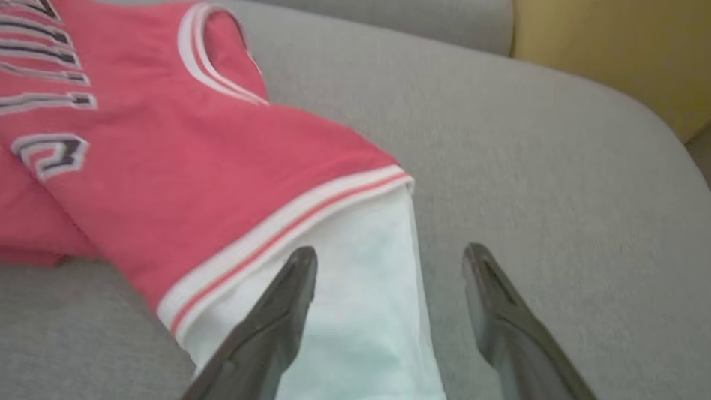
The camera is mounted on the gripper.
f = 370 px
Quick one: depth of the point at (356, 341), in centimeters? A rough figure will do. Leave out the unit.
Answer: 17
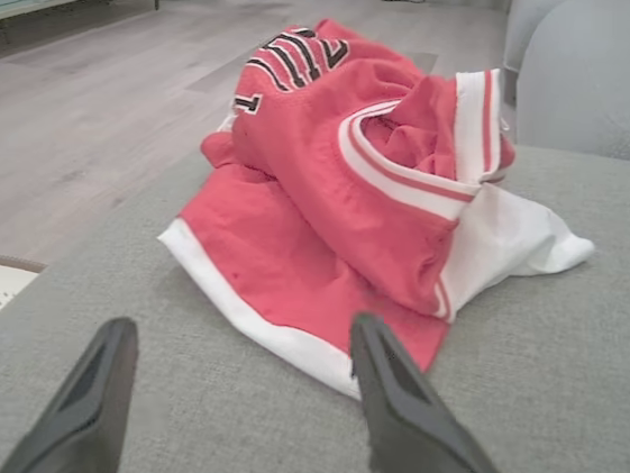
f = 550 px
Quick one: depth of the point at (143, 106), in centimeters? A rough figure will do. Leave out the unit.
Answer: 168
